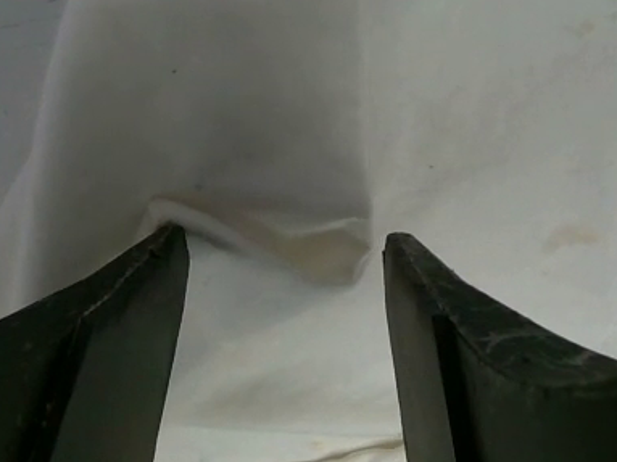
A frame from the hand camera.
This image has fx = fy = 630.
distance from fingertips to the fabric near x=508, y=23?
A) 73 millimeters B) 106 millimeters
A)
